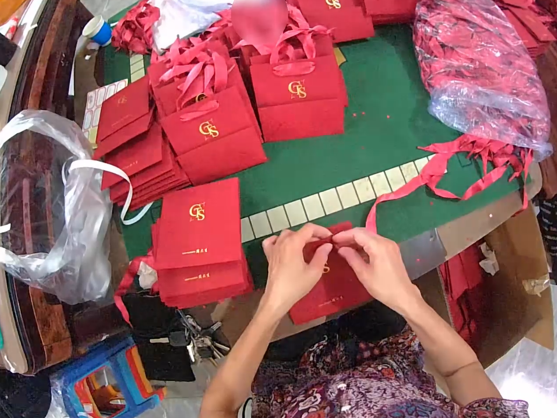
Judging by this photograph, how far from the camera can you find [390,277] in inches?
12.57

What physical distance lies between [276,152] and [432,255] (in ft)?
1.09

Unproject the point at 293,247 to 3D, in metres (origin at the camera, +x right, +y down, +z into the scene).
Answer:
(0.020, 0.050, 0.354)

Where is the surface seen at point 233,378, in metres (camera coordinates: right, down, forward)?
(-0.061, 0.238, 0.327)

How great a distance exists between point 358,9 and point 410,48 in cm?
14.3

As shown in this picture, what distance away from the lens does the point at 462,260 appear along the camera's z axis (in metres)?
0.71

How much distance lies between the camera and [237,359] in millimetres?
333

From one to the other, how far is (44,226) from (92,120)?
0.31 meters

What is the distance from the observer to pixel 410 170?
44.4cm

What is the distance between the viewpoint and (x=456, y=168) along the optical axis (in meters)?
0.42

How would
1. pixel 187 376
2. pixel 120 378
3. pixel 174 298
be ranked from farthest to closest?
pixel 120 378 → pixel 187 376 → pixel 174 298

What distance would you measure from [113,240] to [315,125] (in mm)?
457

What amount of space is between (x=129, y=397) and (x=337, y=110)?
1094mm

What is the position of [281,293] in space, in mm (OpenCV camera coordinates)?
(5, 107, 335)

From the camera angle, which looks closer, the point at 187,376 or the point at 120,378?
the point at 187,376

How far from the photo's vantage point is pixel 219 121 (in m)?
0.42

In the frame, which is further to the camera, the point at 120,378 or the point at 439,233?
the point at 120,378

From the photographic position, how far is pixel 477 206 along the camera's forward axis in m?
0.42

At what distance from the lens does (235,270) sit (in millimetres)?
385

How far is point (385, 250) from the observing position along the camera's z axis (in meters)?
0.33

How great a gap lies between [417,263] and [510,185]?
0.27 m

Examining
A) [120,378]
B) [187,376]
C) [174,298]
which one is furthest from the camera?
[120,378]
